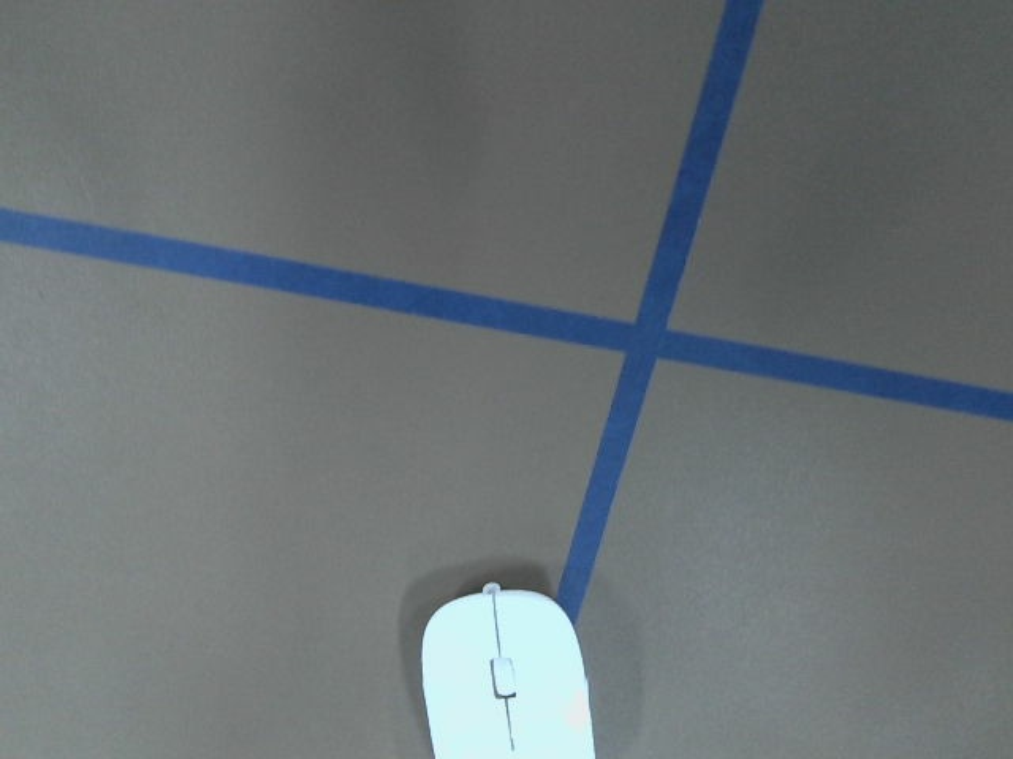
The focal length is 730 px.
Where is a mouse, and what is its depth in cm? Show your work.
Location: (504, 679)
Edges: (422, 676), (583, 668)
Size in the image = √((583 - 422)² + (676 - 668)²) = 161 px
True size ≈ 5.6 cm
Depth = focal length · true size / size in the image = 730 · 5.6 / 161 = 25.4 cm
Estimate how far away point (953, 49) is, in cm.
20.4
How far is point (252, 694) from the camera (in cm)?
27.7
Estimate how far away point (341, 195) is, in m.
0.21
